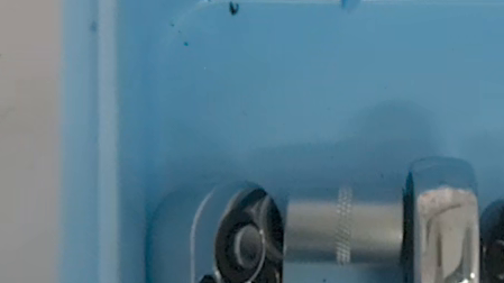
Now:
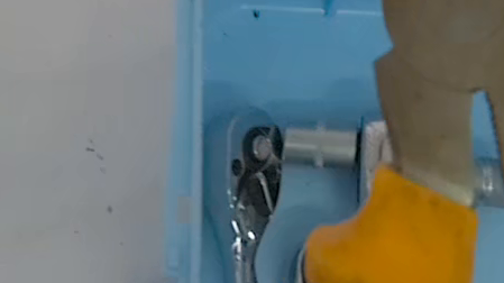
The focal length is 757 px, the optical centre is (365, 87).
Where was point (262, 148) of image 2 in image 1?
[249, 244]
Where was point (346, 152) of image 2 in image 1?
[387, 235]
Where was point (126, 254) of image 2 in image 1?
out of view
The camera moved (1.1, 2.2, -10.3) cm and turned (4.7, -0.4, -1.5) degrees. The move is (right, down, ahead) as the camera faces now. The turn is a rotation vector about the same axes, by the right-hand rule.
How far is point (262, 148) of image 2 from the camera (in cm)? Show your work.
Match in image 1: (249, 244)
Lens distortion: small, but non-square pixels can throw off triangulation
Depth ≈ 25.0 cm
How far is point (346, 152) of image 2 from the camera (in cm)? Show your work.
Match in image 1: (387, 235)
Lens distortion: small, but non-square pixels can throw off triangulation
Depth ≈ 25.9 cm
